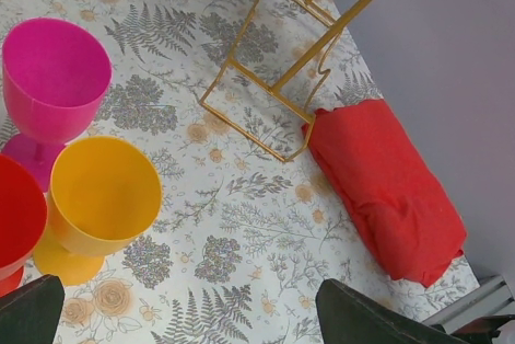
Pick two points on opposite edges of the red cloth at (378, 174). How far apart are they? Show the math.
Physical size ≈ 30.6 cm
Edge pixels: (340, 109), (439, 276)
Size in the image = √((439 − 340)² + (276 − 109)²) = 194 px
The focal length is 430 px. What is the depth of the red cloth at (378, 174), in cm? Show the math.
Depth = focal length × physical size ÷ size in the image = 430 × 30.6 ÷ 194 = 67.8 cm
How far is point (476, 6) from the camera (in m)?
0.67
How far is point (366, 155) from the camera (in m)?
0.66
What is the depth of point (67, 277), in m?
0.44
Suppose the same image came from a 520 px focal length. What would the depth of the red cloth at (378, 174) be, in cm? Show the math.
Depth = focal length × physical size ÷ size in the image = 520 × 30.6 ÷ 194 = 82.0 cm
